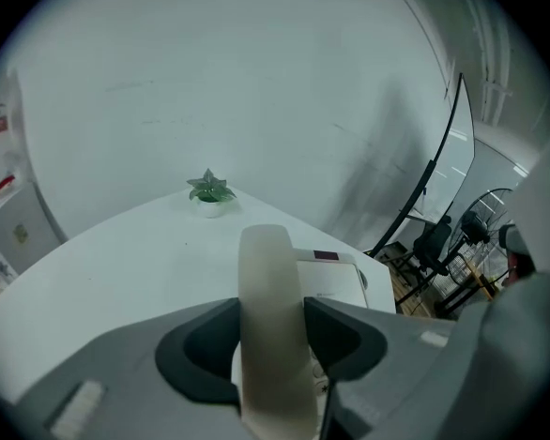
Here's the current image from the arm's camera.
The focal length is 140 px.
### I'm wondering how far the handset near (x=268, y=287) is from point (x=289, y=194).
22.0 inches

### Out of point (x=289, y=194) and point (x=238, y=207), which is closer in?
Point (x=238, y=207)

### What's the 3D distance point (x=227, y=226) to point (x=266, y=253)?
8.1 inches

### Any idea how far point (x=210, y=163) is from point (x=140, y=256)?
13.8 inches

### Can you tell how far point (x=140, y=256) is from the camera?
6.6 inches

